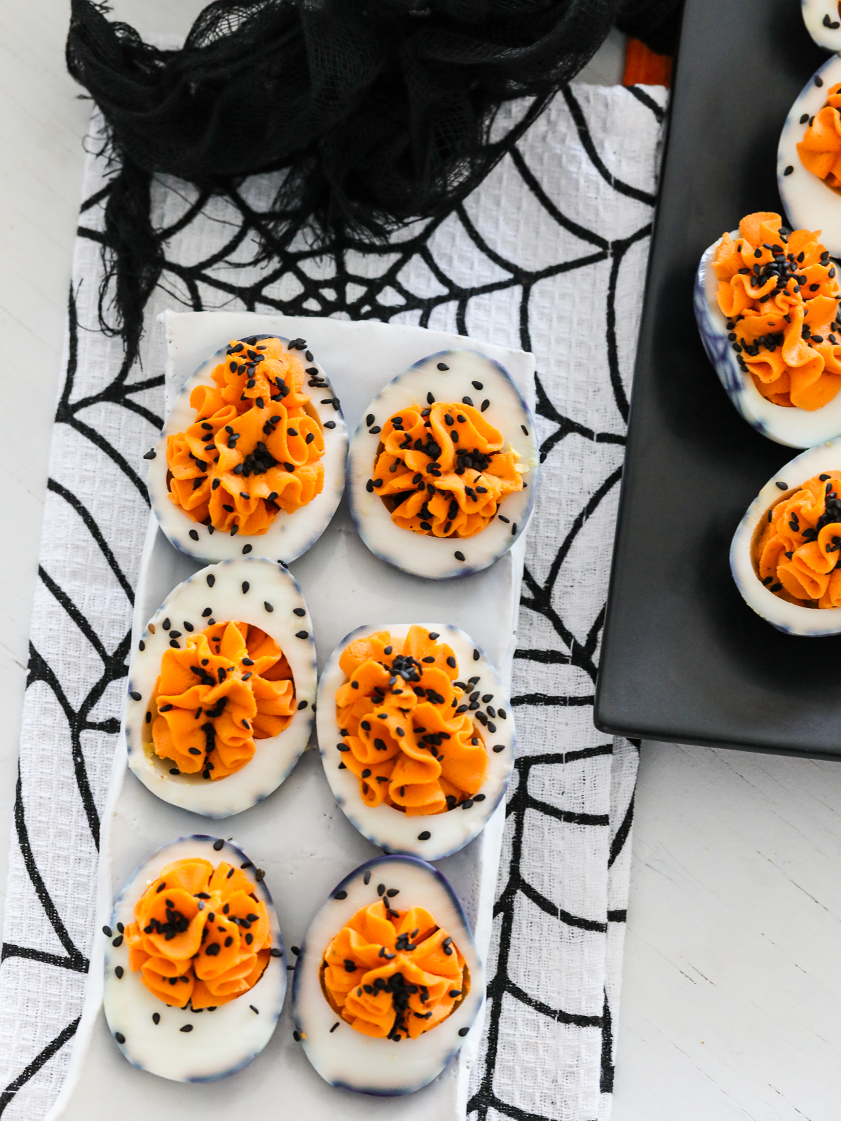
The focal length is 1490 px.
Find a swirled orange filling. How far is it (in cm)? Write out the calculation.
Pixel: (249, 442)
Edges: (220, 530), (278, 339)
Apparent span = sqrt((278 - 220)**2 + (530 - 339)**2) = 200 px
Actual span ~ 4.3 cm
Depth = focal length * actual span / apparent span = 1490 * 4.3 / 200 = 32.0 cm
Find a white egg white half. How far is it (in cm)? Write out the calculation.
Pixel: (224, 607)
Edges: (195, 813), (251, 558)
Apparent span = sqrt((251 - 195)**2 + (813 - 558)**2) = 261 px
Actual span ~ 5.7 cm
Depth = focal length * actual span / apparent span = 1490 * 5.7 / 261 = 32.5 cm
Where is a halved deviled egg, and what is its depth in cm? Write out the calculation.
Pixel: (223, 687)
Edges: (192, 808), (257, 558)
Apparent span = sqrt((257 - 192)**2 + (808 - 558)**2) = 258 px
Actual span ~ 5.5 cm
Depth = focal length * actual span / apparent span = 1490 * 5.5 / 258 = 31.8 cm
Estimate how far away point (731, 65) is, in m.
0.354
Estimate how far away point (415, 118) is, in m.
0.351
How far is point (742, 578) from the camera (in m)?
0.329
